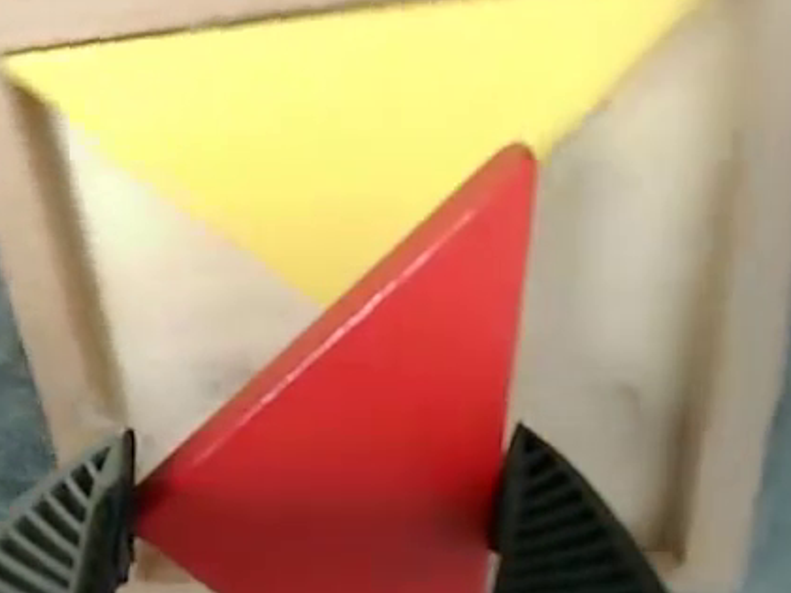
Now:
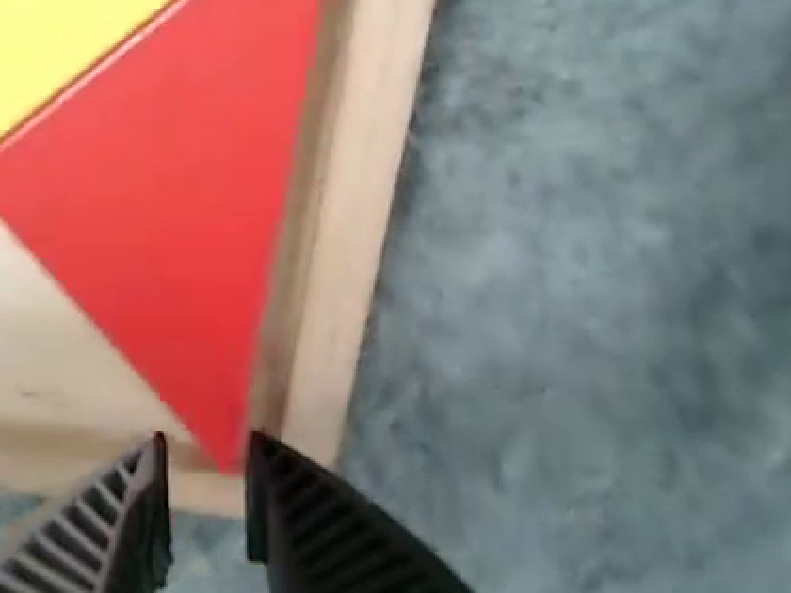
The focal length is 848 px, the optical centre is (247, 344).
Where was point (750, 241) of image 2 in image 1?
out of view
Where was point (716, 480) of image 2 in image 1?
out of view
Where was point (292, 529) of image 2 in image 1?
on the gripper
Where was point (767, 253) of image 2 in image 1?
out of view
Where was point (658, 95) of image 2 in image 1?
out of view
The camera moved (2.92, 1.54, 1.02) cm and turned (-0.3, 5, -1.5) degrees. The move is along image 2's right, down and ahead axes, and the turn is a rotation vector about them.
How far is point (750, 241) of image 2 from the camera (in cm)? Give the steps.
Match in image 1: out of view, so can't triangulate
Estimated depth ~ 14.4 cm
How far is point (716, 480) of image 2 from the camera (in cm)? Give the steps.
Match in image 1: out of view, so can't triangulate
Estimated depth ~ 16.7 cm
